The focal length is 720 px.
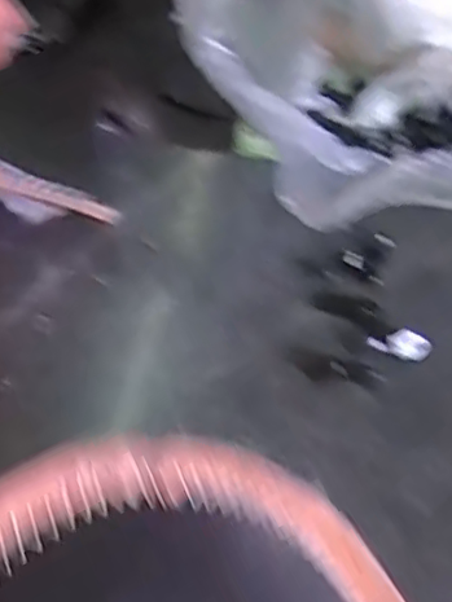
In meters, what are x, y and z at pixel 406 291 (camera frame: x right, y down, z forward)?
(0.077, -0.004, 0.306)

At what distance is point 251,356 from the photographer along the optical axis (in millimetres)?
294

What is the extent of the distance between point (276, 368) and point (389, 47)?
0.617 feet

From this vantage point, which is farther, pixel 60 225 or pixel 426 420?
pixel 60 225

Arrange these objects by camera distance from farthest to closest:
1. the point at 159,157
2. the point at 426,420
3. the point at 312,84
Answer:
the point at 312,84
the point at 159,157
the point at 426,420

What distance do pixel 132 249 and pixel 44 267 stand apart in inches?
1.50

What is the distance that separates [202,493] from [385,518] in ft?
0.232

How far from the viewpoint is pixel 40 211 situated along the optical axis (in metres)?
0.330

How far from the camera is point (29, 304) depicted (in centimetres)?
31.0

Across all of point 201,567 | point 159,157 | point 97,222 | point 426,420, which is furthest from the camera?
point 159,157

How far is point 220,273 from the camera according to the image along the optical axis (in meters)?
0.316

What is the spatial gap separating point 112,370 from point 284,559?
0.107 meters

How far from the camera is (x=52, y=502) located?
0.763 feet

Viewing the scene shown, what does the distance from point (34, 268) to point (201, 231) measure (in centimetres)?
7.4

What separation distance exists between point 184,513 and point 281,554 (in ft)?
0.109

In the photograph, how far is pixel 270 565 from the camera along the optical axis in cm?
22.8

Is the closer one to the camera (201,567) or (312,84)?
(201,567)

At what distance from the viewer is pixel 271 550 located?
0.755 feet

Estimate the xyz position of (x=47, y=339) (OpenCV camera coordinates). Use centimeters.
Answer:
(-7.2, 1.6, 30.2)

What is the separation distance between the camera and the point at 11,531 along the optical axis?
0.233 meters

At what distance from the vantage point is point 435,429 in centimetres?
27.5

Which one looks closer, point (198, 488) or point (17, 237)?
point (198, 488)

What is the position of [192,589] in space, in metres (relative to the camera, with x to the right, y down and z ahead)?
(-0.010, 0.089, 0.227)
